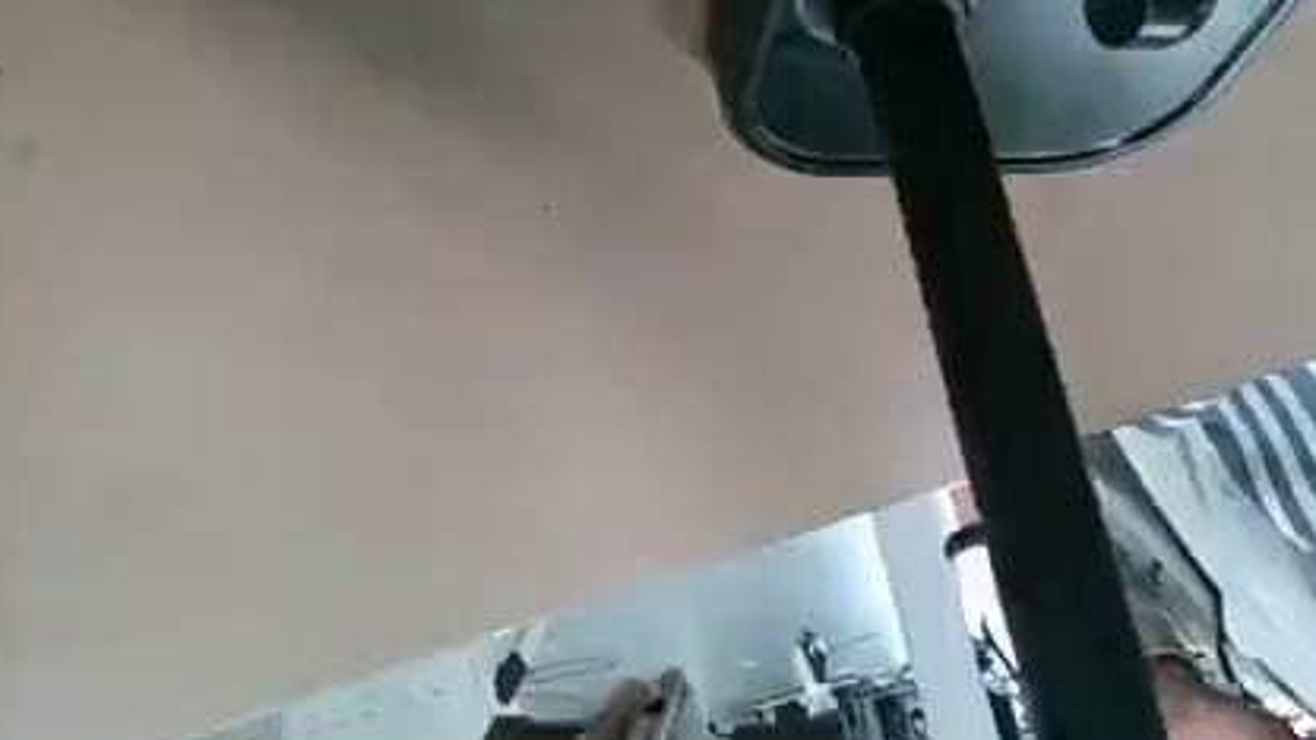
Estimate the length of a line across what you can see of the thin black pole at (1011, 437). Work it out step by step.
Actual span ≈ 1.8 cm
Endpoints: (964, 451), (1073, 420)
Apparent span = √((1073 - 964)² + (451 - 420)²) = 113 px
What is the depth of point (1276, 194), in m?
0.398
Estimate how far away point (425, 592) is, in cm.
61.3
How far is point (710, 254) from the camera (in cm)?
35.3
